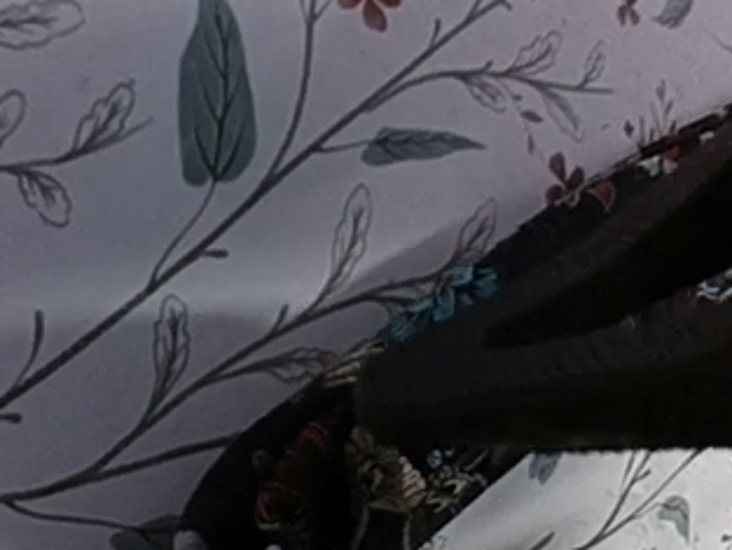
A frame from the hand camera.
Operator: More than 5 cm between the camera and the spot at x=206, y=438? (Y/N)
Robot: Y
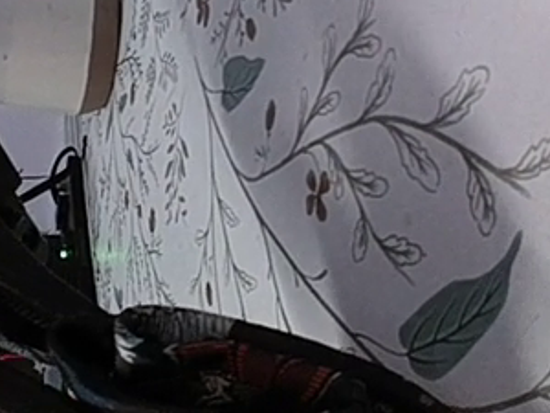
Operator: More than 23 cm between the camera and the spot at x=283, y=279? (Y/N)
Robot: N
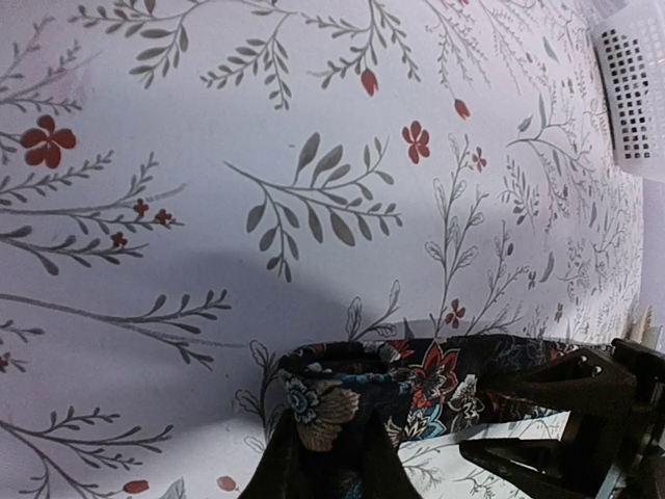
Operator: More than 15 cm between the camera and the spot at x=120, y=45? (Y/N)
Robot: N
